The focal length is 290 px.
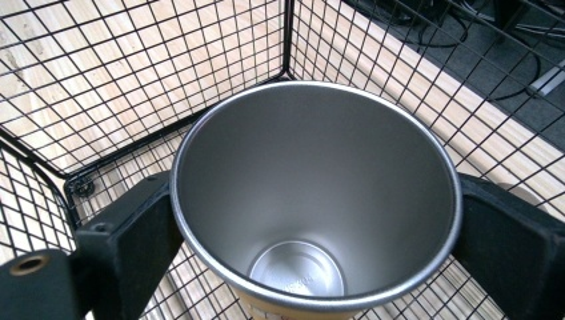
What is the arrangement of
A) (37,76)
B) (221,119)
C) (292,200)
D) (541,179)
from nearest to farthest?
(221,119) < (292,200) < (541,179) < (37,76)

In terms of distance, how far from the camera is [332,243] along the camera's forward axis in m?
0.131

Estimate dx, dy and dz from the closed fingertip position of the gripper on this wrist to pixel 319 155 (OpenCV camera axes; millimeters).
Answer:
(6, -8, 2)

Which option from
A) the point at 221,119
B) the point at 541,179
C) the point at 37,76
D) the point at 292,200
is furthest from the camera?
the point at 37,76

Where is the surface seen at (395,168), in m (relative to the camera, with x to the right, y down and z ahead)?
(0.039, 0.003, 0.099)

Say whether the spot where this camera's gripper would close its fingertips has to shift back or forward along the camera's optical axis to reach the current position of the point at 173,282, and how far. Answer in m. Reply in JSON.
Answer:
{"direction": "forward", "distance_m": 0.069}

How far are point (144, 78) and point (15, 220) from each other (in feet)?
0.494

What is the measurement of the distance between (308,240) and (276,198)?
2.9 centimetres

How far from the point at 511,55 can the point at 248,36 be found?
1.444m

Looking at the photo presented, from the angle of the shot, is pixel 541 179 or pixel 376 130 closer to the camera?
pixel 376 130

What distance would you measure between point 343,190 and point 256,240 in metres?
0.045

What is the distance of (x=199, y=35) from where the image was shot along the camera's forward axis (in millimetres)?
306

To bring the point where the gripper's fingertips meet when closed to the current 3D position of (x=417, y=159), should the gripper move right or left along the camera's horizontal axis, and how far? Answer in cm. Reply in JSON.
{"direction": "right", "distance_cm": 3.4}

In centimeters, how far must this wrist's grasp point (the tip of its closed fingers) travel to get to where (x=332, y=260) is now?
4.5

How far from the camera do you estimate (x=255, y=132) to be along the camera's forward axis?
0.104 m

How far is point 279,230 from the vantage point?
5.29 inches

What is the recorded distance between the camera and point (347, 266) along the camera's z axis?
0.122m

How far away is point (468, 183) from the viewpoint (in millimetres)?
77

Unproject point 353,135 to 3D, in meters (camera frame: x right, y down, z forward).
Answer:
(0.026, -0.009, 0.105)

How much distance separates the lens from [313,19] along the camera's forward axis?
32.5 centimetres

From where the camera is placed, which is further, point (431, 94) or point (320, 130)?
point (431, 94)

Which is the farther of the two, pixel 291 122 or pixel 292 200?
pixel 292 200

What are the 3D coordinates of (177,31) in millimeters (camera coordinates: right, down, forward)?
(-112, -138, 309)

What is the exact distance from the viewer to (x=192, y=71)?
27.9 centimetres

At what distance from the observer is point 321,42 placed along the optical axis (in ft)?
1.006

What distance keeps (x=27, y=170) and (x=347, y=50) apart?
301mm
